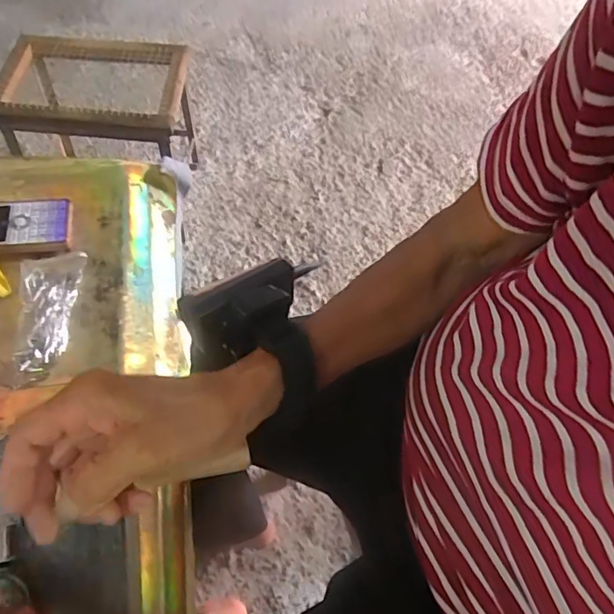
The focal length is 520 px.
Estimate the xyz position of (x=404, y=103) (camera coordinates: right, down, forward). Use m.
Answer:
(0.266, -0.565, 1.512)

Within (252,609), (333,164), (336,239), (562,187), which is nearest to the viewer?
(562,187)

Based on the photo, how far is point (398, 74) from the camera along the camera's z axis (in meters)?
1.58

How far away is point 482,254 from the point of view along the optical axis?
1.134 feet

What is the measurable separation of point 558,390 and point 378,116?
137.7 centimetres

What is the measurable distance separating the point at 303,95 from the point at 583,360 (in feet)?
4.70

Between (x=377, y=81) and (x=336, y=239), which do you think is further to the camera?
(x=377, y=81)

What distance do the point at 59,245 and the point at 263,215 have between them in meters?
0.82

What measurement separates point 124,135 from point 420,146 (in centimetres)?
79.8

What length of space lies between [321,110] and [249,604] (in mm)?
1218

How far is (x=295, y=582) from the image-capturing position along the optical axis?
2.683 ft

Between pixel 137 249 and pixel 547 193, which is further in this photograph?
pixel 137 249

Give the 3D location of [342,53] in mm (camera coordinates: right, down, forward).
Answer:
(104, -763, 1628)

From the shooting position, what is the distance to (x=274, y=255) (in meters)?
1.19

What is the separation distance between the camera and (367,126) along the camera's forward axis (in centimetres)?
145.4

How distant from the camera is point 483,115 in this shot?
1.50 meters

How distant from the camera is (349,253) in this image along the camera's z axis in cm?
119.7

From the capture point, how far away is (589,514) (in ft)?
0.69

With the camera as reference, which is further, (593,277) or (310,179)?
(310,179)

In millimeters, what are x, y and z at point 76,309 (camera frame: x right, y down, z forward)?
(-197, 2, 433)

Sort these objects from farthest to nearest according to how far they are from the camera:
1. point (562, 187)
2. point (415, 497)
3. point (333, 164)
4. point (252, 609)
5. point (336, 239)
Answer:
point (333, 164)
point (336, 239)
point (252, 609)
point (415, 497)
point (562, 187)

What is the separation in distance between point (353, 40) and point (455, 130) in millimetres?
472

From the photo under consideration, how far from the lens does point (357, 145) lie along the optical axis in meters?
1.41
